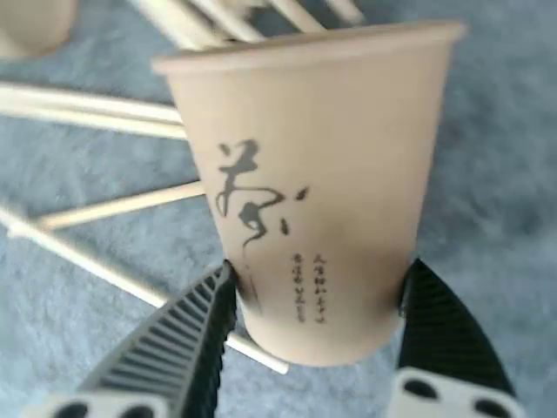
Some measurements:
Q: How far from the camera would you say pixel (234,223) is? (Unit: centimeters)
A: 9.8cm.
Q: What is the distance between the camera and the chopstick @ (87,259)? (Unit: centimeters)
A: 17.6cm.
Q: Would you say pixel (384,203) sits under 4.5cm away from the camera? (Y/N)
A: N.
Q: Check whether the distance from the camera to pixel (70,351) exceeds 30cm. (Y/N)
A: N.
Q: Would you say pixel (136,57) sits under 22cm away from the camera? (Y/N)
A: Y.
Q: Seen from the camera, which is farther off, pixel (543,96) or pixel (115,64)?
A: Pixel (115,64).
